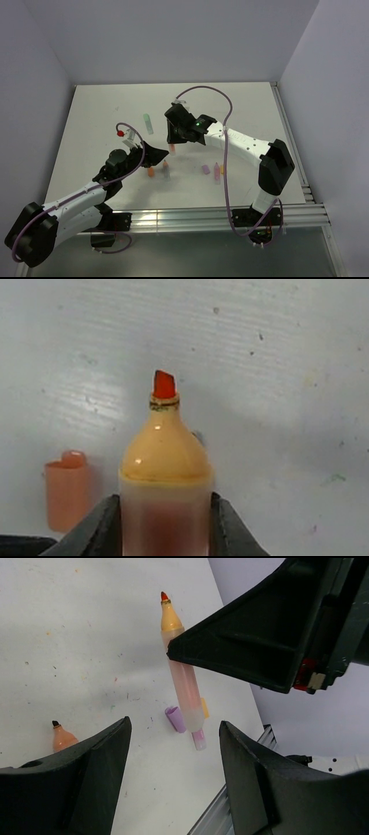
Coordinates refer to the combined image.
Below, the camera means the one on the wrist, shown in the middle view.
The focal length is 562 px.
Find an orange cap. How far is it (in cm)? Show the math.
Position in the image: (67, 492)
Edge pixels: (46, 491), (91, 491)
Size in pixels = 91 − 46 = 45 px
True size ≈ 2.5 cm
Distance = focal length × true size ÷ size in pixels = 562 × 2.5 ÷ 45 = 31.2 cm
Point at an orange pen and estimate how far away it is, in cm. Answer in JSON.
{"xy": [167, 532], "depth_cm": 14.3}
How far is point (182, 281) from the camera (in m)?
0.281
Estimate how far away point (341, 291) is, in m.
0.259
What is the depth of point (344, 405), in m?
0.271
